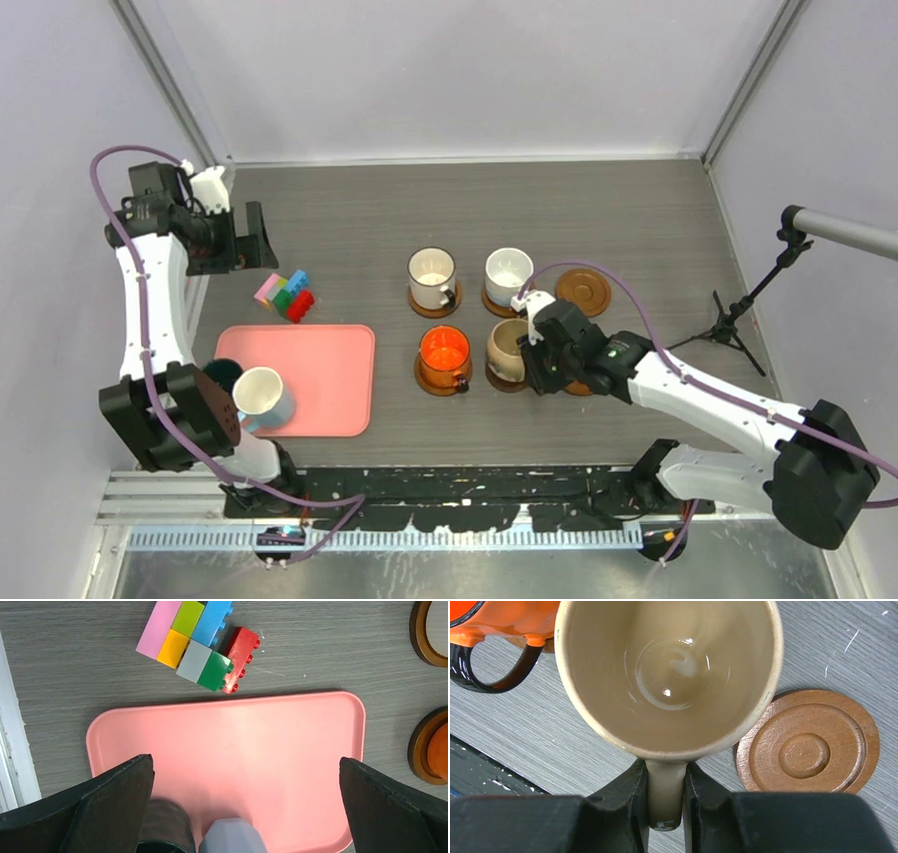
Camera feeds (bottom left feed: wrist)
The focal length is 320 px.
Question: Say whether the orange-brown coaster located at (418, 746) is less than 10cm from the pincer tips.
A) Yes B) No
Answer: B) No

